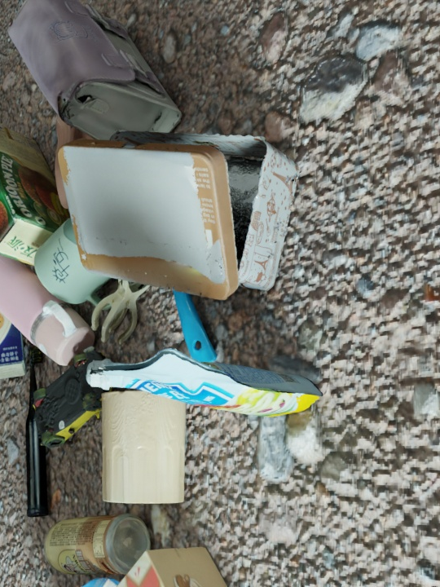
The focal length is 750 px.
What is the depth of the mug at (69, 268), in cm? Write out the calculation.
Opposite edges: (49, 237), (96, 304)
True size ~ 9.4 cm
Size in pixels = sqrt((96 - 49)**2 + (304 - 237)**2) = 82 px
Depth = focal length * true size / size in pixels = 750 * 9.4 / 82 = 86.0 cm
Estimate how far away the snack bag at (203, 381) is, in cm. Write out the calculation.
Opposite edges: (91, 361), (317, 400)
True size ~ 18.6 cm
Size in pixels = sqrt((317 - 91)**2 + (400 - 361)**2) = 229 px
Depth = focal length * true size / size in pixels = 750 * 18.6 / 229 = 60.9 cm
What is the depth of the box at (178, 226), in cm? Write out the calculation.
Opposite edges: (58, 189), (295, 189)
True size ~ 21.5 cm
Size in pixels = 295 - 58 = 237 px
Depth = focal length * true size / size in pixels = 750 * 21.5 / 237 = 68.0 cm
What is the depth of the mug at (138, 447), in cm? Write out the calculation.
Opposite edges: (143, 391), (143, 504)
True size ~ 11.3 cm
Size in pixels = 504 - 391 = 113 px
Depth = focal length * true size / size in pixels = 750 * 11.3 / 113 = 75.0 cm
